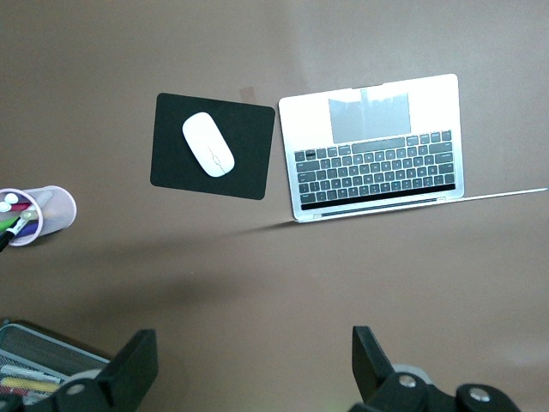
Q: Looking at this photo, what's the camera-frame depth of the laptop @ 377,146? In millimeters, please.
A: Roughly 570 mm.
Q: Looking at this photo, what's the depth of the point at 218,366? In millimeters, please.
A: Roughly 640 mm.
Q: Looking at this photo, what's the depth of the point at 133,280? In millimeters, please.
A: Roughly 619 mm.
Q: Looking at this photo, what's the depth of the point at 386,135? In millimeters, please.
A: Roughly 567 mm.
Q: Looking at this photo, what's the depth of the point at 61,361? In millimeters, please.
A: Roughly 564 mm.
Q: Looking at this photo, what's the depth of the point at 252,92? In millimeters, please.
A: Roughly 566 mm.
